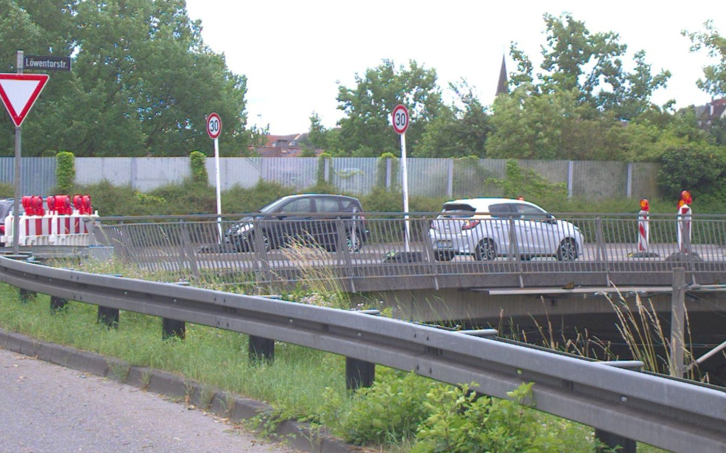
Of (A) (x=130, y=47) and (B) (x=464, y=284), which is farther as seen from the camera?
(A) (x=130, y=47)

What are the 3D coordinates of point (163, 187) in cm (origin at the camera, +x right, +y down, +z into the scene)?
(-571, -111, 5269)

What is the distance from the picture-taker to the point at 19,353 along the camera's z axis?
17895 millimetres

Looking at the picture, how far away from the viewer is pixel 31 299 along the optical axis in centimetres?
2129

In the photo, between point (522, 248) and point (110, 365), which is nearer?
point (110, 365)

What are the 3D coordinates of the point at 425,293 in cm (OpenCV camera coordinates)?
(125, 135, 3729)

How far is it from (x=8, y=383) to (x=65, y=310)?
4.71 metres

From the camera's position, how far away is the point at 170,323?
18.8 meters

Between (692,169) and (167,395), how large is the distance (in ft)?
149

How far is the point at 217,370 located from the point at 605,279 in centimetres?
2492

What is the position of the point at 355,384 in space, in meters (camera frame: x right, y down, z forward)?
(-0.05, 1.04, 12.24)

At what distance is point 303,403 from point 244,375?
137cm

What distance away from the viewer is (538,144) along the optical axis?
58.2 meters

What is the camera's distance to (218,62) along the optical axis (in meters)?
73.1

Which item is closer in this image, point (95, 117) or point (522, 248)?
point (522, 248)

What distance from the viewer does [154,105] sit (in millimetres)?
70949

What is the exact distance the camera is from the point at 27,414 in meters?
13.2

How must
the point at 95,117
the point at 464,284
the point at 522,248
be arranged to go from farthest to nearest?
1. the point at 95,117
2. the point at 522,248
3. the point at 464,284

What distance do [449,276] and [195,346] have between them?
2100 centimetres

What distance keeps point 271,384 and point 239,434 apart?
3.69 feet

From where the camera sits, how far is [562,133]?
2378 inches

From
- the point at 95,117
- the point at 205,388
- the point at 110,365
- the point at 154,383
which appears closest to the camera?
the point at 205,388

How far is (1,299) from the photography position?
70.5ft
